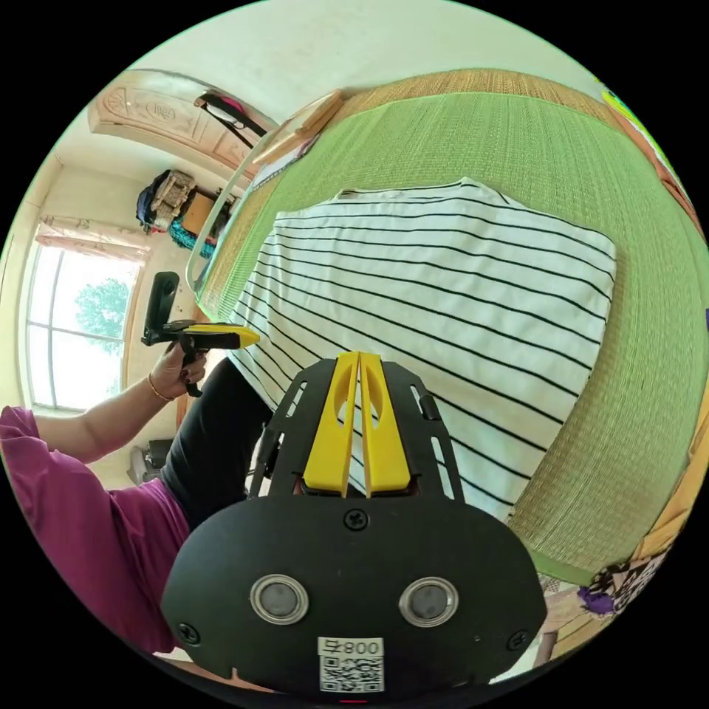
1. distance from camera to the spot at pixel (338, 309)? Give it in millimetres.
That's 258mm.
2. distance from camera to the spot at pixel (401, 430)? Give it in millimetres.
That's 75mm.
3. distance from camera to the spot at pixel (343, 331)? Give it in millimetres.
That's 247mm.
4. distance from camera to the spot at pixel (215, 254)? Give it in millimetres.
That's 734mm.
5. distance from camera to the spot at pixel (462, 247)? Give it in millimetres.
That's 178mm.
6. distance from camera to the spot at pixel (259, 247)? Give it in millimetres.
That's 470mm.
